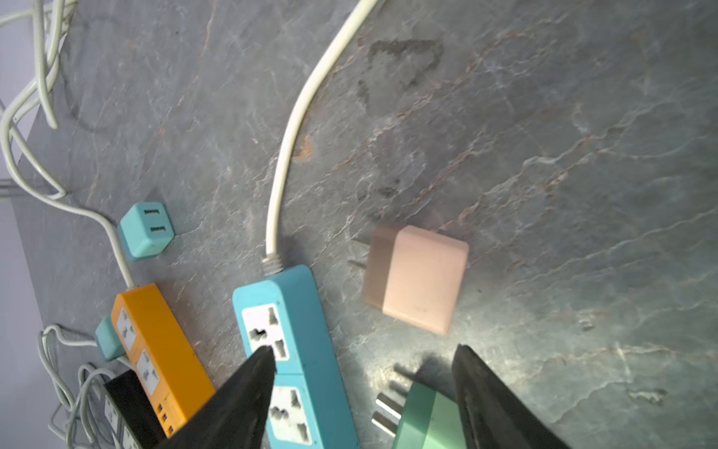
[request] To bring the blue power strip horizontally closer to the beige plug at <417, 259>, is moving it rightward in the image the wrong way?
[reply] No
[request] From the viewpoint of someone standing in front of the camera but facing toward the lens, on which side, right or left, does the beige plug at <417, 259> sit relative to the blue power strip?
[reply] Left
